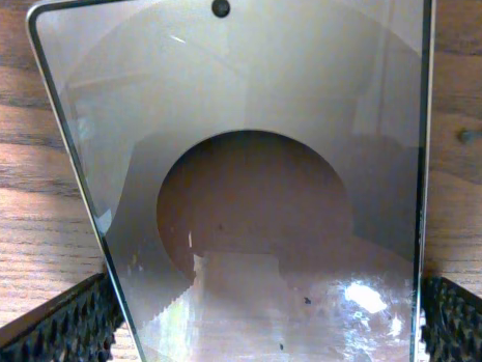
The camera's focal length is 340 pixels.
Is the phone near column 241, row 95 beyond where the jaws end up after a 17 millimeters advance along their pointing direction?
No
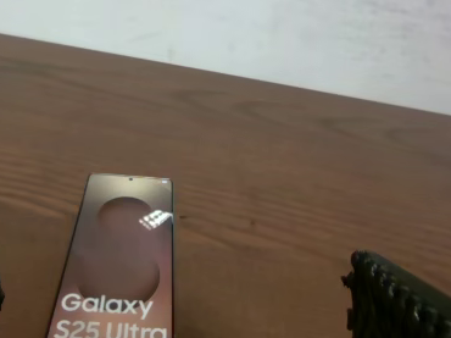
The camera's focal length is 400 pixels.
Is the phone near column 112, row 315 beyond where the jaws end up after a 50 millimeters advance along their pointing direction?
Yes
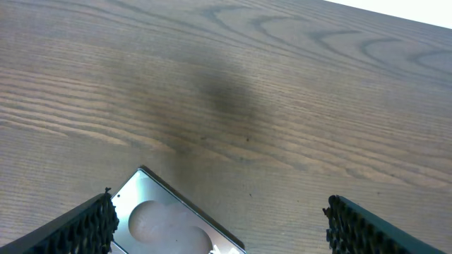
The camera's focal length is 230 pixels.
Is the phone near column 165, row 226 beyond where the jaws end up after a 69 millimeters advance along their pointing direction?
Yes
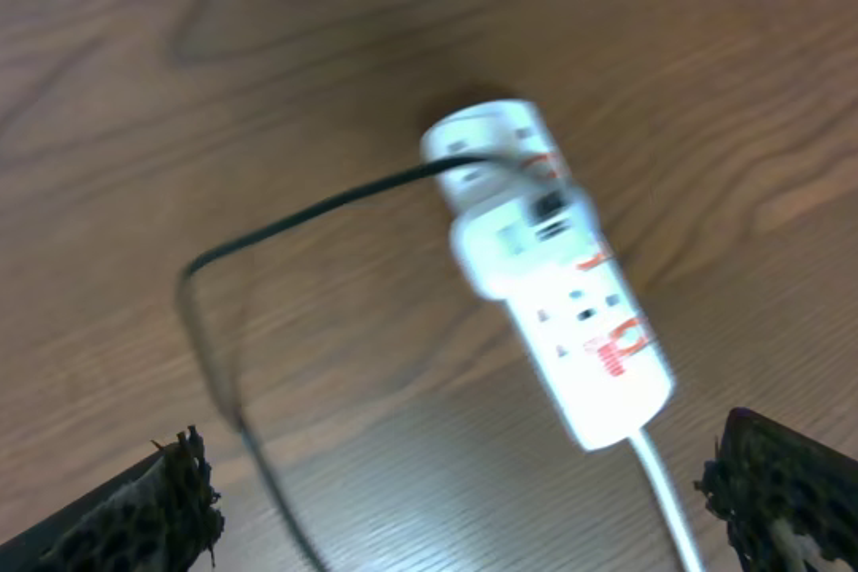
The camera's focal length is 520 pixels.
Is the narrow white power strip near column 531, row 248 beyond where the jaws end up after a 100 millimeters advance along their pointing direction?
Yes
